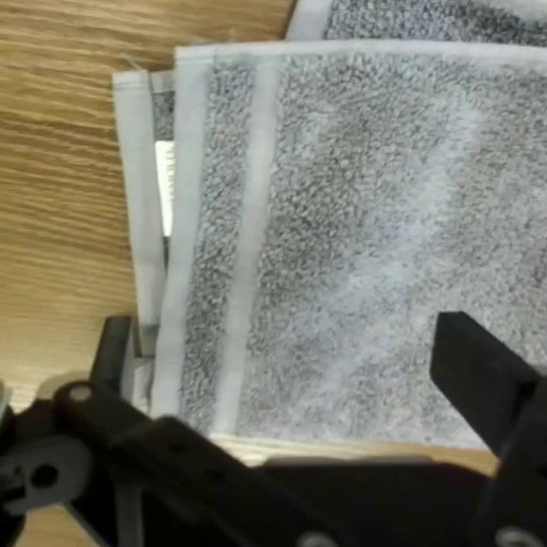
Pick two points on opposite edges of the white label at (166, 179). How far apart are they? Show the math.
Actual span: about 4.2 cm
Endpoints: (164, 140), (169, 236)
Span in pixels = sqrt((169 - 164)^2 + (236 - 140)^2) = 96 px
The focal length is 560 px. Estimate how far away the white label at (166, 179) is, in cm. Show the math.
Distance from the camera = focal length * actual span / span in pixels = 560 * 4.2 / 96 = 24.5 cm
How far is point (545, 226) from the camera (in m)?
0.239
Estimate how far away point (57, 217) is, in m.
0.250
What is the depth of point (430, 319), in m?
0.259
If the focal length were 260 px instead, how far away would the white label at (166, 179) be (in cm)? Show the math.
Distance from the camera = focal length * actual span / span in pixels = 260 * 4.2 / 96 = 11.4 cm
